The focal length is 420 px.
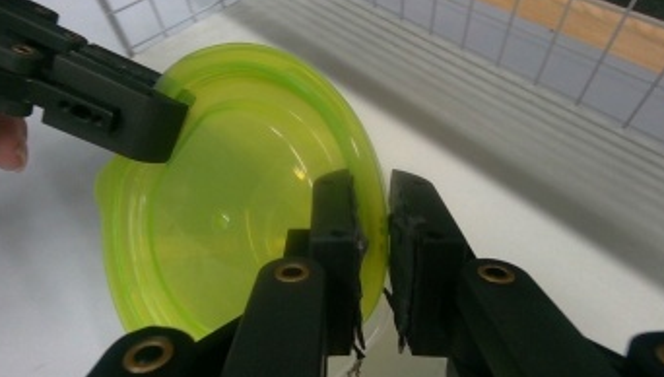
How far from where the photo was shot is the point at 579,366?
0.168 ft

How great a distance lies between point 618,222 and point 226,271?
172mm

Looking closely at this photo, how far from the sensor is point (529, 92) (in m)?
0.241

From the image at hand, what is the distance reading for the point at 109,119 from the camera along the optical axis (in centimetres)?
11.3

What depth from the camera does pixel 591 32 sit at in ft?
0.944

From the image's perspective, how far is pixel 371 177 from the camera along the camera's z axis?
4.79 inches

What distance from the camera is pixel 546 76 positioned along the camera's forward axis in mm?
250

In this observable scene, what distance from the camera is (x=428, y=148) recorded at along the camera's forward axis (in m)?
0.222

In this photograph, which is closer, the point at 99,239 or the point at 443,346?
the point at 443,346

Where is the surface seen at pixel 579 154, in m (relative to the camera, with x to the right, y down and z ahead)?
(0.125, -0.017, 0.213)

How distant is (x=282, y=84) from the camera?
0.474 ft

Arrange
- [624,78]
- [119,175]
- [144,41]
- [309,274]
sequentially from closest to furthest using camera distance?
[309,274], [119,175], [624,78], [144,41]

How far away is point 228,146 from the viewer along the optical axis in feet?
0.477

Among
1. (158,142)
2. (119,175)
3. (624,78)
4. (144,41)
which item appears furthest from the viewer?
(144,41)

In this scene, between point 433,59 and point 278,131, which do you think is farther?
point 433,59

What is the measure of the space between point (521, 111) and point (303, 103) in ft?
0.484

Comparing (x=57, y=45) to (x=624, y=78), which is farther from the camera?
(x=624, y=78)

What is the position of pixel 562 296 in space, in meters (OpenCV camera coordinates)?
(0.093, 0.044, 0.172)

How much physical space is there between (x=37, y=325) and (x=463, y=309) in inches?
7.98

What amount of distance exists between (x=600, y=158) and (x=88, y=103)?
0.733 feet

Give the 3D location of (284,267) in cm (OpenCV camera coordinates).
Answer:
(-0.8, 1.4, 7.3)

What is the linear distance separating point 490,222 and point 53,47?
0.186 meters
